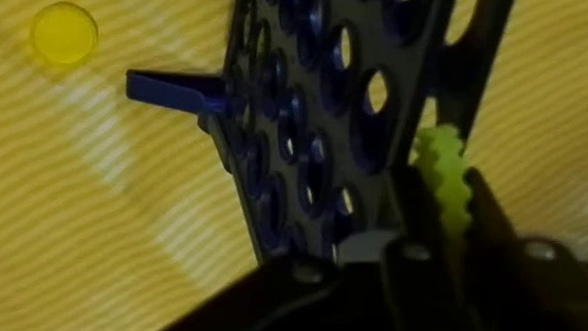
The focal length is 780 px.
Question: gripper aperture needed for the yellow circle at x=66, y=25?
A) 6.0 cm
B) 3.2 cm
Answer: B)

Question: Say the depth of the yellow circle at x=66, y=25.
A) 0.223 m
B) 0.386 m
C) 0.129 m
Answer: B)

